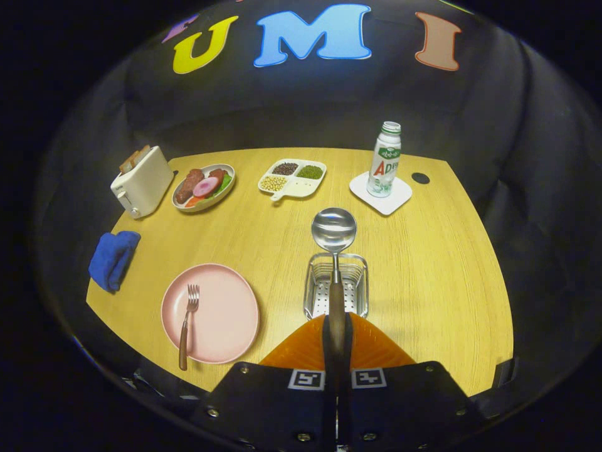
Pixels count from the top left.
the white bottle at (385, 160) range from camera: 37.7 centimetres
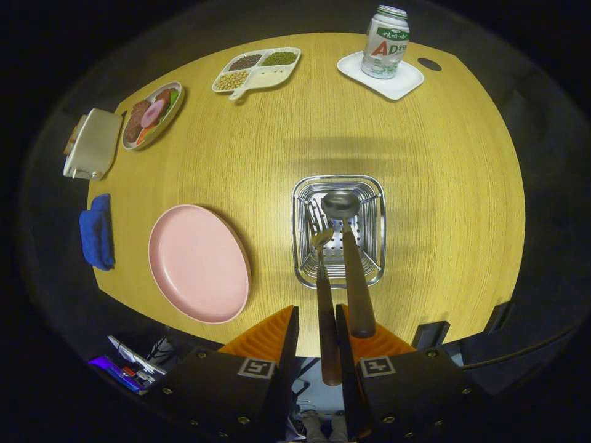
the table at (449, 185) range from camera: 21.2 centimetres
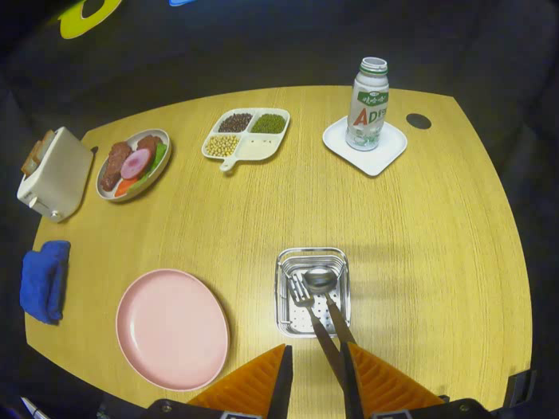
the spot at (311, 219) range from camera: 39.0 centimetres
